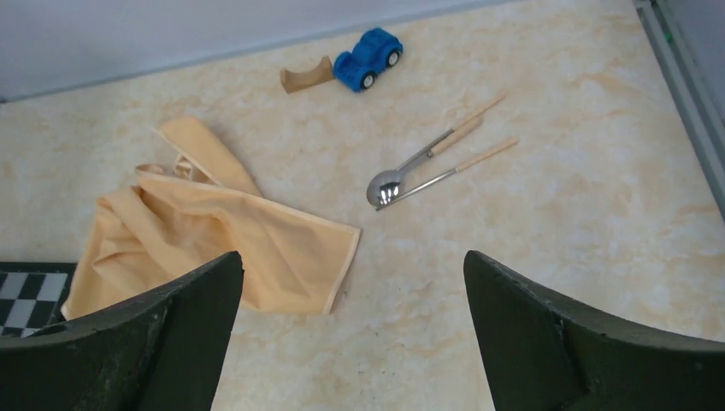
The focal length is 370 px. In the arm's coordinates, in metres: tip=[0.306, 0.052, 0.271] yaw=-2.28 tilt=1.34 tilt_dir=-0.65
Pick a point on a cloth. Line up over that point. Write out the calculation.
Cloth: pixel (195, 213)
Where the gripper would land: (419, 339)
Gap right in the image ~ -0.266 m
Gap up in the image ~ 0.154 m
Image right, in the arm's axes = (cos(yaw), sin(yaw)) = (cos(-2.28), sin(-2.28)) = (-0.651, -0.759)
Image up, in the arm's axes = (-sin(yaw), cos(yaw)) = (0.759, -0.651)
Move = gap right * image right + gap up * image up = -0.266 * (-0.651, -0.759) + 0.154 * (0.759, -0.651) = (0.290, 0.102) m
Goal = tip + move = (0.306, 0.052) + (0.290, 0.102) = (0.596, 0.154) m
Distance to move = sqrt(0.290**2 + 0.102**2) = 0.307 m
Lined up before moving (within 0.02 m)? 0.307 >= 0.02, so no
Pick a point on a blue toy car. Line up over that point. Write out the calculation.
Blue toy car: pixel (361, 64)
Where the gripper would land: (419, 339)
Gap right in the image ~ -0.050 m
Gap up in the image ~ 0.353 m
Image right, in the arm's axes = (cos(yaw), sin(yaw)) = (cos(-2.28), sin(-2.28)) = (-0.651, -0.759)
Image up, in the arm's axes = (-sin(yaw), cos(yaw)) = (0.759, -0.651)
Move = gap right * image right + gap up * image up = -0.050 * (-0.651, -0.759) + 0.353 * (0.759, -0.651) = (0.300, -0.192) m
Goal = tip + move = (0.306, 0.052) + (0.300, -0.192) = (0.606, -0.140) m
Distance to move = sqrt(0.300**2 + (-0.192)**2) = 0.356 m
Lined up before moving (within 0.02 m)? 0.356 >= 0.02, so no
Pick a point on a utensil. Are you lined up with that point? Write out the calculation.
Utensil: pixel (509, 141)
Where the gripper would land: (419, 339)
Gap right in the image ~ 0.122 m
Gap up in the image ~ 0.215 m
Image right, in the arm's axes = (cos(yaw), sin(yaw)) = (cos(-2.28), sin(-2.28)) = (-0.651, -0.759)
Image up, in the arm's axes = (-sin(yaw), cos(yaw)) = (0.759, -0.651)
Move = gap right * image right + gap up * image up = 0.122 * (-0.651, -0.759) + 0.215 * (0.759, -0.651) = (0.084, -0.233) m
Goal = tip + move = (0.306, 0.052) + (0.084, -0.233) = (0.390, -0.181) m
Distance to move = sqrt(0.084**2 + (-0.233)**2) = 0.248 m
Lined up (within 0.02 m)? 0.248 >= 0.02, so no
